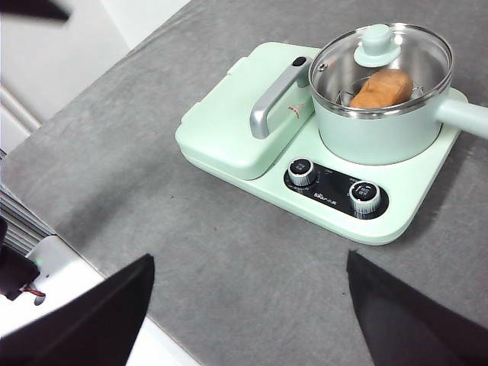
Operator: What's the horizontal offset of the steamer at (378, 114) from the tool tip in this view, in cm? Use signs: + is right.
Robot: 13.5
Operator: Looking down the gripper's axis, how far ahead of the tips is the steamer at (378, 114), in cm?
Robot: 25.9
